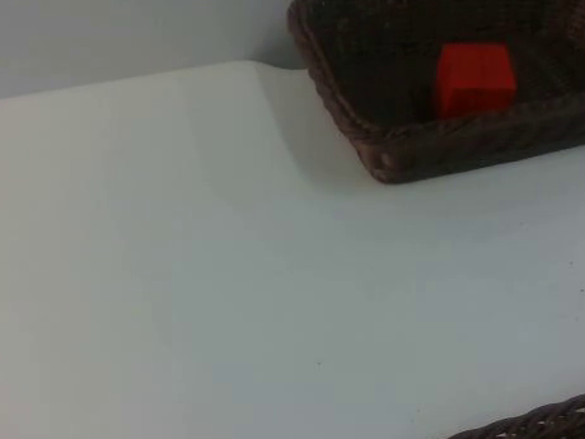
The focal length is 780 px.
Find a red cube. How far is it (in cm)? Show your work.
Pixel: (476, 82)
Edge pixels: (436, 80), (515, 80)
Size in the image = 515 - 436 = 79 px
Physical size ≈ 5.8 cm
Distance = focal length × physical size / size in the image = 780 × 5.8 / 79 = 57.3 cm
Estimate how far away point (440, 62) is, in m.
0.602
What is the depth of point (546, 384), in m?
0.501
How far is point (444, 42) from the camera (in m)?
0.688
